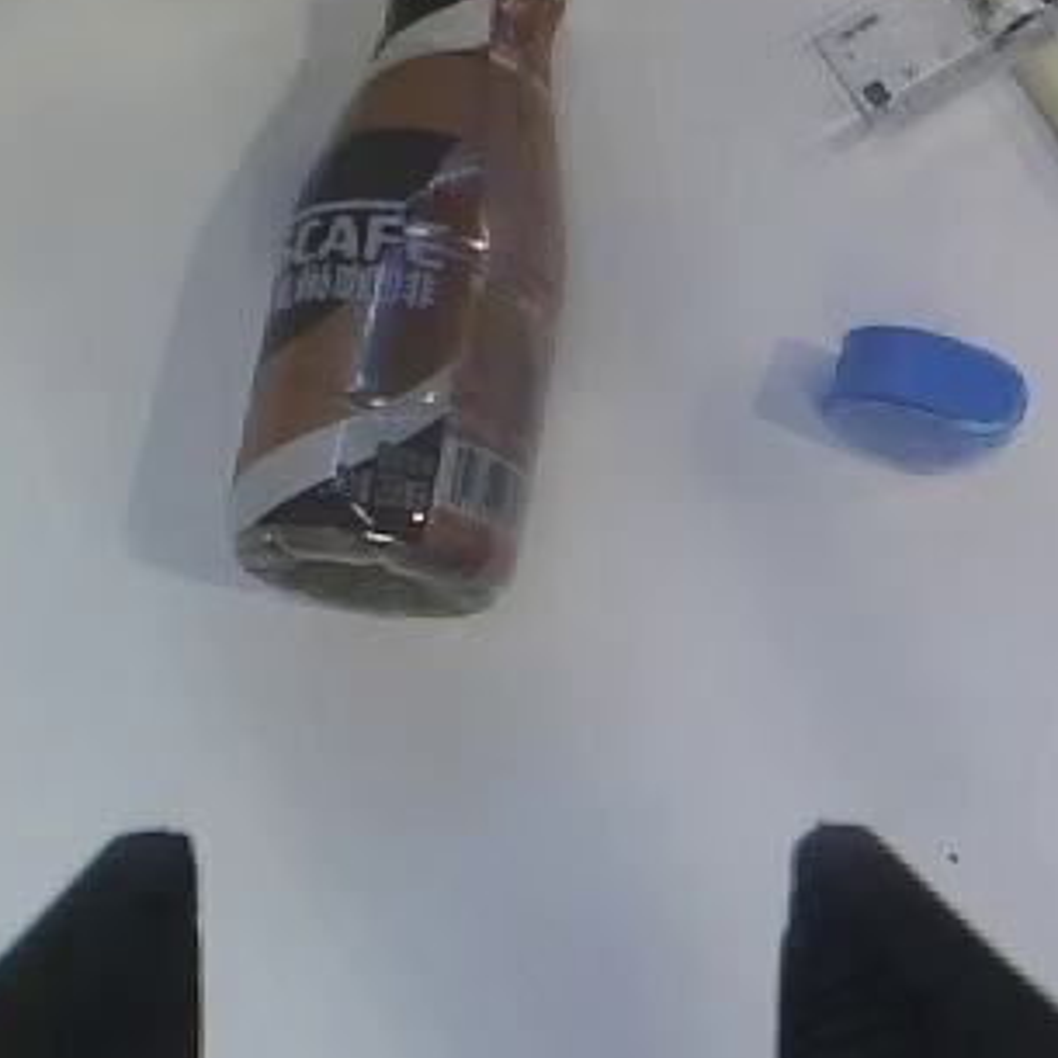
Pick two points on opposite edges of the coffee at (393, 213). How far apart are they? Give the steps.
True size ≈ 5.4 cm
Edge pixels: (298, 194), (563, 248)
Size in the image = √((563 - 298)² + (248 - 194)²) = 270 px
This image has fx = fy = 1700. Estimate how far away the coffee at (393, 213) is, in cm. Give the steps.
Distance = focal length · true size / size in the image = 1700 · 5.4 / 270 = 34.0 cm
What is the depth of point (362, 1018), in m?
0.35
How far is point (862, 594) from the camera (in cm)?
38.0
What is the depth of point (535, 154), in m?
0.35
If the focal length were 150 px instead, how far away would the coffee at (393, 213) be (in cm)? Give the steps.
Distance = focal length · true size / size in the image = 150 · 5.4 / 270 = 3.0 cm
